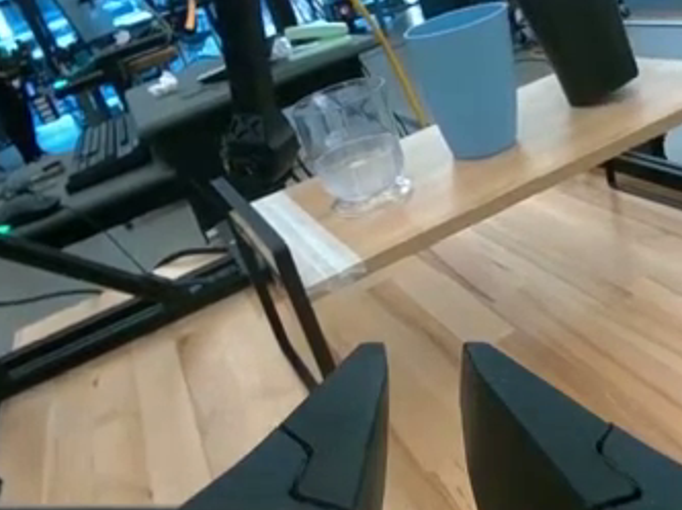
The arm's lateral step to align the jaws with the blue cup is 5.3 cm to the right.
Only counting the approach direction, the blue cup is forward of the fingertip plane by 40.2 cm.
